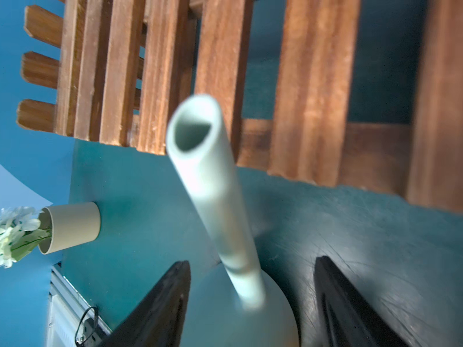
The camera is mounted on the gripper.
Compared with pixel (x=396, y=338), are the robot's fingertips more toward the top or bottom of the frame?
top

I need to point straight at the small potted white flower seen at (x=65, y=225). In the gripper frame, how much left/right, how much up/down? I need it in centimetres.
left by 34.0 cm and down by 17.4 cm

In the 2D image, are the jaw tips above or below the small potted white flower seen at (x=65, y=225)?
below

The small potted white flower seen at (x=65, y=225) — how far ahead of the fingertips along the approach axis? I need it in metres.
0.215 m

